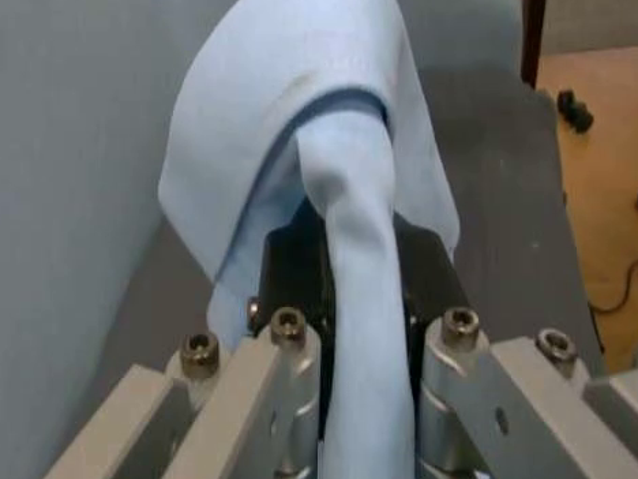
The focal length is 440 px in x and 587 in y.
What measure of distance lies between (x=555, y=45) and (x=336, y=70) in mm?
1676

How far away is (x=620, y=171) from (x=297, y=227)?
1262 mm

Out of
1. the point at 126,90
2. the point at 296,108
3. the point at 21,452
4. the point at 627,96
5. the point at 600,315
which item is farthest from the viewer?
the point at 627,96

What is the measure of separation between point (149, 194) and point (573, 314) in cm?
59.5

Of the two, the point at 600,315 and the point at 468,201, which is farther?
the point at 600,315

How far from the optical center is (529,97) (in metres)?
0.72

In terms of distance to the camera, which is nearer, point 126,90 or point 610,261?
point 126,90

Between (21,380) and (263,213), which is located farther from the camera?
(21,380)

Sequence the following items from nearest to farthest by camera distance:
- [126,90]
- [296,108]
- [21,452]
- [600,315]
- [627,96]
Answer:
[296,108] → [21,452] → [126,90] → [600,315] → [627,96]

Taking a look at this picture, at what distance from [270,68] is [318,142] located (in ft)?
0.08

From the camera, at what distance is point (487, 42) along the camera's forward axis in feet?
2.34

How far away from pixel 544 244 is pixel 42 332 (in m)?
0.61

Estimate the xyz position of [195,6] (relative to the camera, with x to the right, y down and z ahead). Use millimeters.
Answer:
(-219, -309, 762)

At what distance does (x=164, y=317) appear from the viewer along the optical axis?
58.9 centimetres

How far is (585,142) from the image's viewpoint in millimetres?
1202

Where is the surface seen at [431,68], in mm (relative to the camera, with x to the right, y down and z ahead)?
(190, -217, 752)

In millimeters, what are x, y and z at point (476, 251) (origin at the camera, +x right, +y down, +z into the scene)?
(200, 12, 569)

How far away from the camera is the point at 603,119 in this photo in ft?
4.08

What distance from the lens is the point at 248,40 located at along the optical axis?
13.2 cm

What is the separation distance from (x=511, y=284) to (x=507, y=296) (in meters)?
0.01

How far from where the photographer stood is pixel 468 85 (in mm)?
741

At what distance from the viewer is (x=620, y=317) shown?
911 millimetres

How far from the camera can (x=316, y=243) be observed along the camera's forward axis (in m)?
0.12
